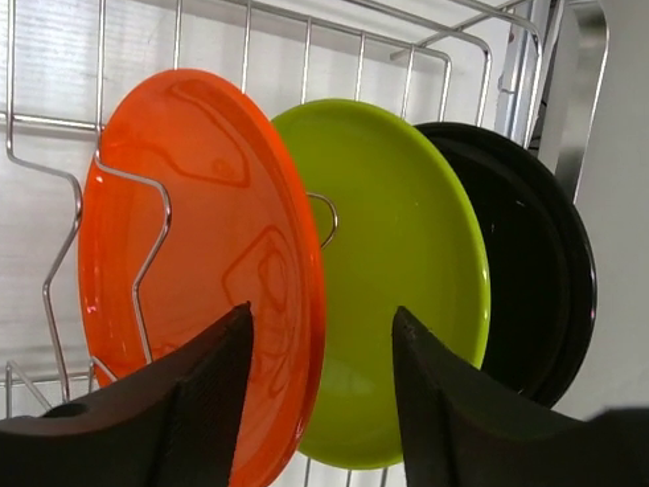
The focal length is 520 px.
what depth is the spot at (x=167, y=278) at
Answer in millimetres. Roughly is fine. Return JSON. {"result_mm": 193}
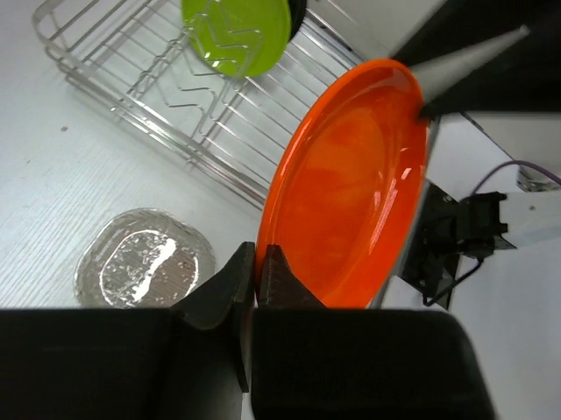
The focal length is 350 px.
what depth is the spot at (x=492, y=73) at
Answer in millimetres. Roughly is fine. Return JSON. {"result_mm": 139}
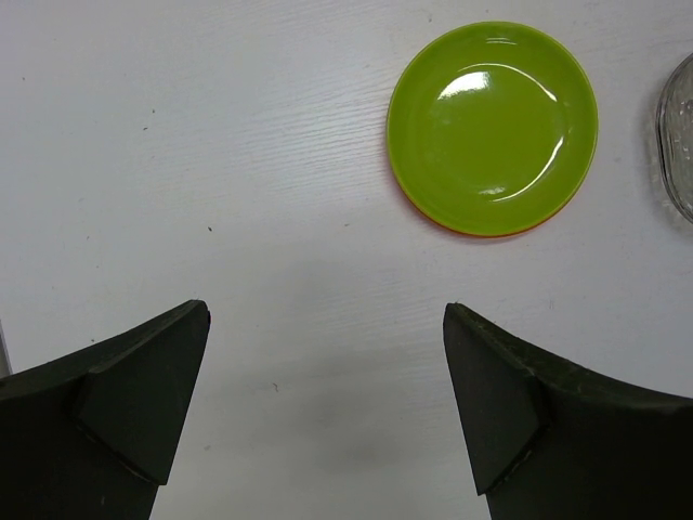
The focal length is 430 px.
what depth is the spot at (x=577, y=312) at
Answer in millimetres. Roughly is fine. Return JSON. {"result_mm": 330}
